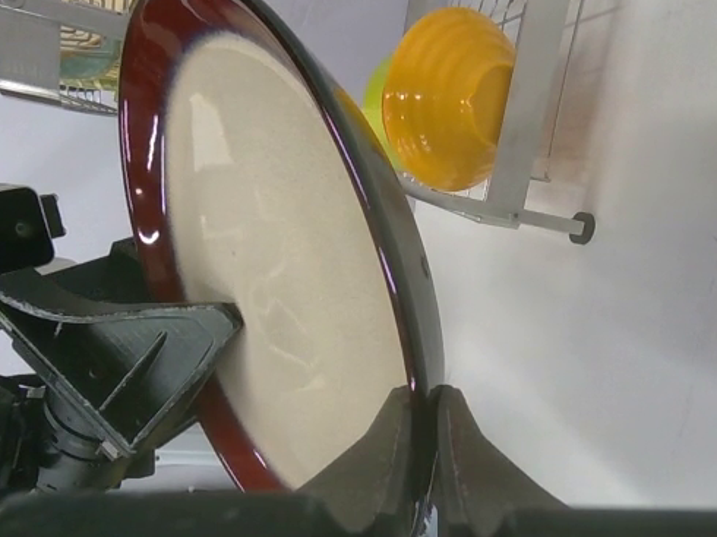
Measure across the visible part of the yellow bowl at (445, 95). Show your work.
True size ≈ 8.0 cm
Edges: (386, 85), (503, 109)
Size in pixels = sqrt((503 - 386)^2 + (109 - 85)^2) = 119 px
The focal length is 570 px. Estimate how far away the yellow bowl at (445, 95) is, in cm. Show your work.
Depth = focal length * true size / size in pixels = 570 * 8.0 / 119 = 38.3 cm
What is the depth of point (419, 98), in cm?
37.6
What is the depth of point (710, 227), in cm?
30.3
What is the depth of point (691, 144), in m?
0.32
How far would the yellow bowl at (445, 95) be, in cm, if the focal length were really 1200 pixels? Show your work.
Depth = focal length * true size / size in pixels = 1200 * 8.0 / 119 = 80.7 cm
